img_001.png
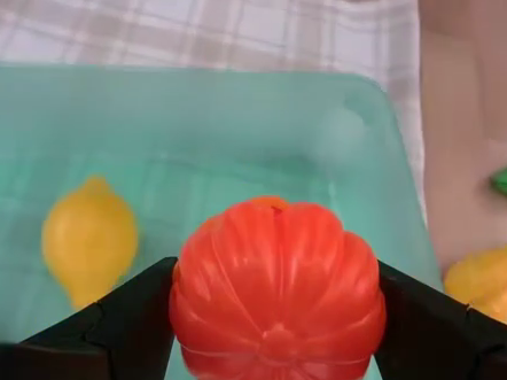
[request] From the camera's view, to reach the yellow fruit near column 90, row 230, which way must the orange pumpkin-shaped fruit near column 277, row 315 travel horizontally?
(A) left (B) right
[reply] A
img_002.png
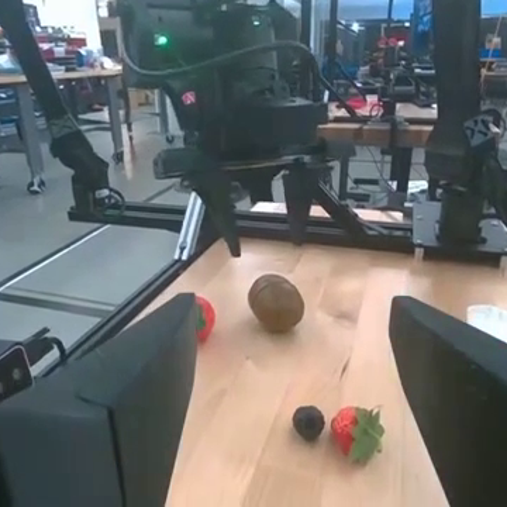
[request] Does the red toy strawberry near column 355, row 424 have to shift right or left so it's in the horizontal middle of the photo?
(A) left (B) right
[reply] A
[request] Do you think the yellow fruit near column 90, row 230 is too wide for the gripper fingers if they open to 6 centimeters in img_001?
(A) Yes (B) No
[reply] B
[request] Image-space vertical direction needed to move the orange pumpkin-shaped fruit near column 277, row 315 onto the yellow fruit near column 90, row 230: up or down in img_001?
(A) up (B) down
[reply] A
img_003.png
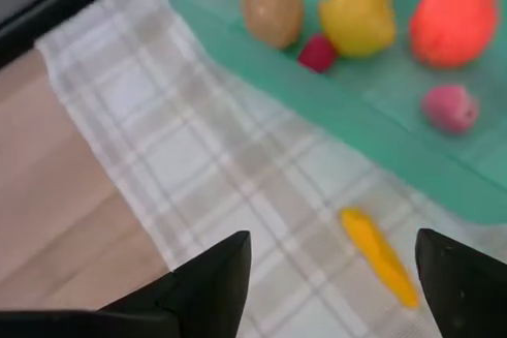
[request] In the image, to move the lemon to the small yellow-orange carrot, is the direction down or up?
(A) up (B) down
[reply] B
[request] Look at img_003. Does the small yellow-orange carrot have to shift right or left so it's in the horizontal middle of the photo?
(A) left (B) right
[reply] A
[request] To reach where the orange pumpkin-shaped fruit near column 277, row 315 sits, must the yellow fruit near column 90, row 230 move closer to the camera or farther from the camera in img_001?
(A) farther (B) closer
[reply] B
